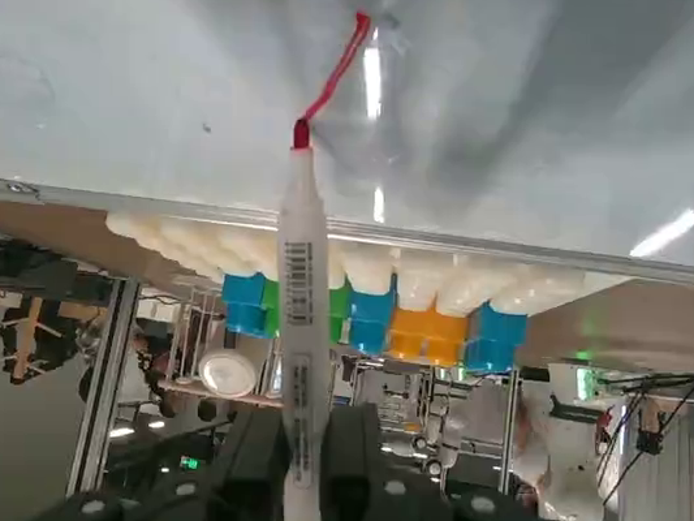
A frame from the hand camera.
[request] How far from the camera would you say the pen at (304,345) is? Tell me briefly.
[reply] I'd say 12.4cm.
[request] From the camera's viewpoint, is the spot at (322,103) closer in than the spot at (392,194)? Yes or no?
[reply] yes
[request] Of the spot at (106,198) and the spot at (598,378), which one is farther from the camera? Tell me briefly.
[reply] My answer is the spot at (598,378).
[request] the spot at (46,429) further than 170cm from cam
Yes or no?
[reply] yes
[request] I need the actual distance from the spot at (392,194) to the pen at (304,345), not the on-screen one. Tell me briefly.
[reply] It comes to 8.2cm.
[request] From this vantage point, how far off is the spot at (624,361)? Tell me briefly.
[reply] About 97.9cm from the camera.
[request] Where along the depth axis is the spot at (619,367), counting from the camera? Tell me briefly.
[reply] Roughly 113.7cm.
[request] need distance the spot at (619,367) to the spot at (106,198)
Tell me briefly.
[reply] Roughly 118.9cm in a straight line.
